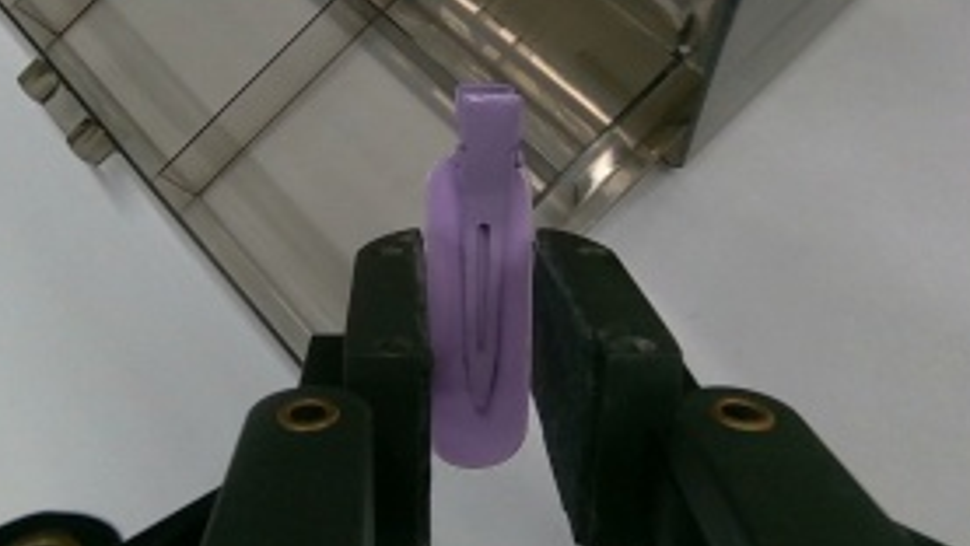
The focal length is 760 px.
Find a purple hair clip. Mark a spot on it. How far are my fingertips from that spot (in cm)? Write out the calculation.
Where the fingertips would meet: at (479, 299), depth ≈ 11.2 cm
Purple hair clip: at (477, 309), depth ≈ 9.2 cm
Ahead = object depth - fingertip depth = 9.2 - 11.2 = -2.0 cm
Right of the fingertips ≈ -0.2 cm
Down from the fingertips ≈ 0.0 cm
Total distance = √(ahead² + right² + down²) = √((-2.0)² + (-0.2)² + 0.0²) = 2.0 cm
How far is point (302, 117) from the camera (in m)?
0.195
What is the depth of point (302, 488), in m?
0.061
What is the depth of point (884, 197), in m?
0.162
